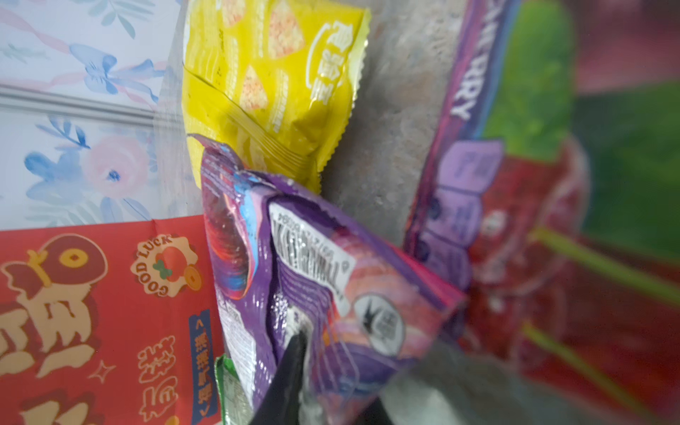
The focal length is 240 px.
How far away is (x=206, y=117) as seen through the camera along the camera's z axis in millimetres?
130

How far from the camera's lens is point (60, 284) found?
170 millimetres

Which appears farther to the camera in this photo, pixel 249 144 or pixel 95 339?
pixel 95 339

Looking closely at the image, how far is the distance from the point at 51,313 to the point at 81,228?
0.203ft

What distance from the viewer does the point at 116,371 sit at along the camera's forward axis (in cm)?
18.3

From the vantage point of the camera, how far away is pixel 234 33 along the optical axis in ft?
0.364

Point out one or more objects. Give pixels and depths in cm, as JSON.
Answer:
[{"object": "purple packet", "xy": [312, 258], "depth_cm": 6.7}, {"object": "yellow packet", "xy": [272, 84], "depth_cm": 10.6}]

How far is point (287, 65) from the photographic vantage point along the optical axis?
0.319 ft

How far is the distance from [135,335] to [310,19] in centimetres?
24.4

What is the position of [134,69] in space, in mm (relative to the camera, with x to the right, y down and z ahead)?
(-367, -262, 466)

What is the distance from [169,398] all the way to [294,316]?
0.717 feet

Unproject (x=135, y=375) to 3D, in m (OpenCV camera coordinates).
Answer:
(-0.151, 0.123, 0.192)

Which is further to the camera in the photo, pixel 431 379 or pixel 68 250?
pixel 68 250

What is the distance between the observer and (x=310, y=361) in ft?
0.230

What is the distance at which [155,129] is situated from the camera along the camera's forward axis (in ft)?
1.811

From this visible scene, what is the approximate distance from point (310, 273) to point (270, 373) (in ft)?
0.196

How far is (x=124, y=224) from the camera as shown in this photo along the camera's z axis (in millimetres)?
216

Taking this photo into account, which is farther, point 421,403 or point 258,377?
point 258,377
